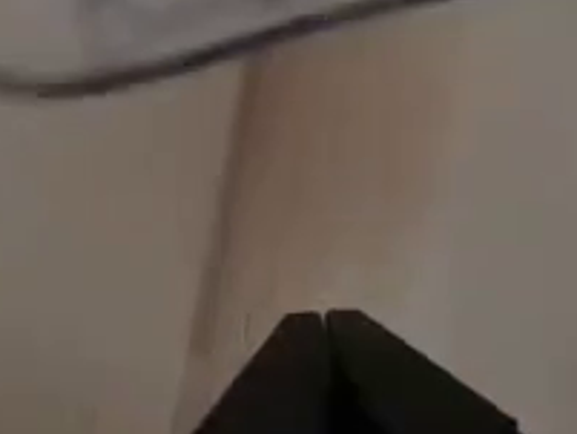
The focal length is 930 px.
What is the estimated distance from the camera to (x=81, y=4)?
0.652 feet

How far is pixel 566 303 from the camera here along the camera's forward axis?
218mm

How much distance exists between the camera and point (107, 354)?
0.214 metres

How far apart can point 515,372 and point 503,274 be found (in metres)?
0.024

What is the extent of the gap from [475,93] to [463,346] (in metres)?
0.058

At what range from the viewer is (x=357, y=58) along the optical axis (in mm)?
205

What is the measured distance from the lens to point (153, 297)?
21.2cm

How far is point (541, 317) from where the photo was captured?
21.8 centimetres

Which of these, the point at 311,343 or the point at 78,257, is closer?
the point at 311,343

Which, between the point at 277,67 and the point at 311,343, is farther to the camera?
the point at 277,67

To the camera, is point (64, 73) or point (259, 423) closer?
point (259, 423)

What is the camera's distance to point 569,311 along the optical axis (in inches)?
8.60

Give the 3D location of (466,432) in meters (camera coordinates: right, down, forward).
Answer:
(0.014, 0.017, 0.075)

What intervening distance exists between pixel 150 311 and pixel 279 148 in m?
0.048

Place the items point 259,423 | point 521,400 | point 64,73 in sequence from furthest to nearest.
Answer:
point 521,400 → point 64,73 → point 259,423

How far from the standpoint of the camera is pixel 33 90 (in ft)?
0.661

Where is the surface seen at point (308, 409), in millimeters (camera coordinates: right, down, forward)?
(2, 16, 79)

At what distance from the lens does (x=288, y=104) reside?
20.6 centimetres

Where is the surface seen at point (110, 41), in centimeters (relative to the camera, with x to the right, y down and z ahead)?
(-3.9, -3.8, 20.1)

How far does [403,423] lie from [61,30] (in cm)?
14.8

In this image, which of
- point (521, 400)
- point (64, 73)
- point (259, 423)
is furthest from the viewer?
point (521, 400)

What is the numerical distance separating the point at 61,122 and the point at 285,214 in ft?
0.177
